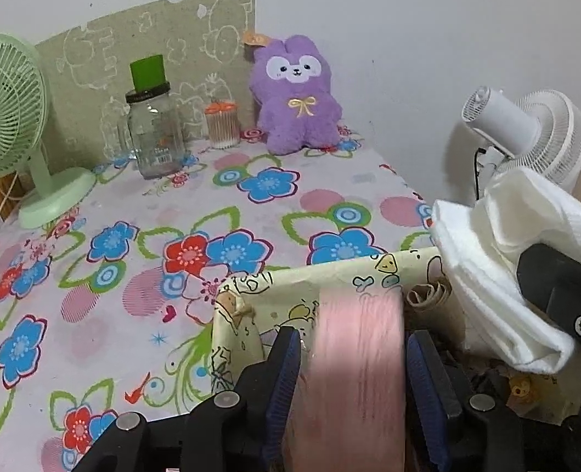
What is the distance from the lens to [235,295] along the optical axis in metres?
0.169

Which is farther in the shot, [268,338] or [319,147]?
[319,147]

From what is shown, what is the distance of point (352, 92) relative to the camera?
636 millimetres

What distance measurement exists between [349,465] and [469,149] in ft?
2.837

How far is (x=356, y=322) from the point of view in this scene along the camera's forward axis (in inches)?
4.74

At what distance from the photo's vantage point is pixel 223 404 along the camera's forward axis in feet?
0.241

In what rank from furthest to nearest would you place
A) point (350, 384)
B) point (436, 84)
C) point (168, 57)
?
point (436, 84) → point (168, 57) → point (350, 384)

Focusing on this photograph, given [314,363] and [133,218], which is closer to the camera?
[314,363]

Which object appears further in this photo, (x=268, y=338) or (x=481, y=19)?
(x=481, y=19)

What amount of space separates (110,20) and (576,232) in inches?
27.02

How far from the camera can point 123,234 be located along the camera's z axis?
39.7 cm

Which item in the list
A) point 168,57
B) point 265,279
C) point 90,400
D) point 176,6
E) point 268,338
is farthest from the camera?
point 168,57

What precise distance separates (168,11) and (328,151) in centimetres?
39.2

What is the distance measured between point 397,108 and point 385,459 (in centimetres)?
71.0

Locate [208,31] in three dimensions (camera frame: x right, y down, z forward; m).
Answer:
(-0.163, -0.362, 0.515)

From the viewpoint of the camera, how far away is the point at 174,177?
507mm

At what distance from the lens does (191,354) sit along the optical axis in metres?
0.252

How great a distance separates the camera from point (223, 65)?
560 mm

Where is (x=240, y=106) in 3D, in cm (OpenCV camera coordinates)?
(-10.2, -24.7, 61.3)

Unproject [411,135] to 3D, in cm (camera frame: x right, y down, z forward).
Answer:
(27.1, -23.6, 71.9)

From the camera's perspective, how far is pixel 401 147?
0.735 meters

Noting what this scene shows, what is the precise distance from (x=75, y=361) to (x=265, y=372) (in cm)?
26.3

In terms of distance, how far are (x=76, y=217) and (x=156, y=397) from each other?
0.358m
